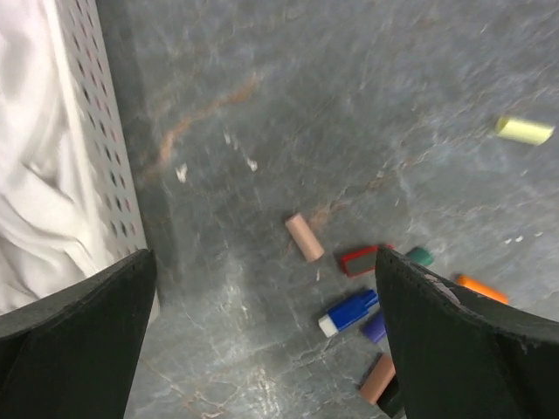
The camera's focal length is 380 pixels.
Prompt: I need to know whether the blue cap at (373, 329) is less than 3 inches from the hand's fingertips.
Response: No.

